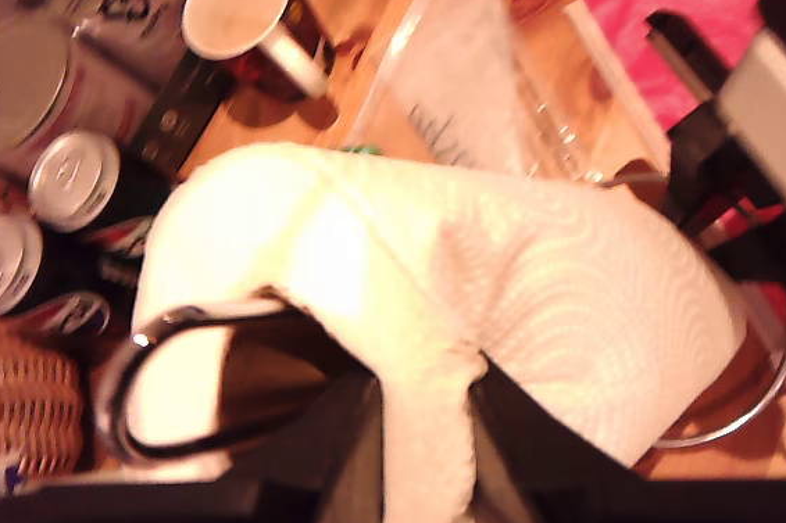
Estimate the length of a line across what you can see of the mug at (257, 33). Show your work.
Physical span ≈ 7.4 cm
Opposite edges: (211, 59), (309, 6)
Span in the image = √((309 − 211)² + (59 − 6)²) = 111 px
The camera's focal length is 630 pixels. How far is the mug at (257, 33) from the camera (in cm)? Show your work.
Depth = focal length × physical span ÷ span in the image = 630 × 7.4 ÷ 111 = 42.0 cm
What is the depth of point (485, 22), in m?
0.43
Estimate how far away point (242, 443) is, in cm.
10.3
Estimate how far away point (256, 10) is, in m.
0.41
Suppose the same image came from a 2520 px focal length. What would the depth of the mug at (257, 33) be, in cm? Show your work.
Depth = focal length × physical span ÷ span in the image = 2520 × 7.4 ÷ 111 = 168.0 cm
